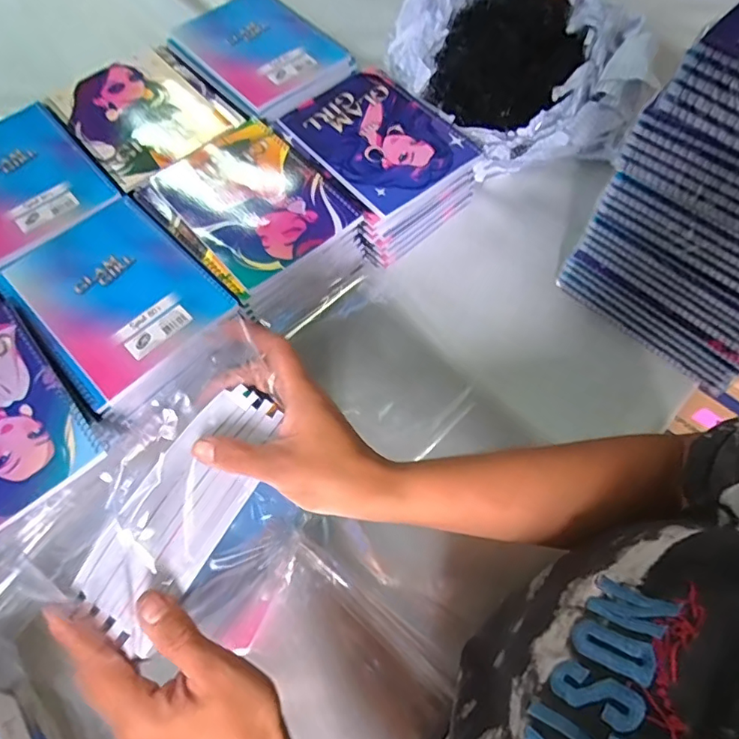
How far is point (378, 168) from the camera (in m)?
0.59
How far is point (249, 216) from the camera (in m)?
0.56
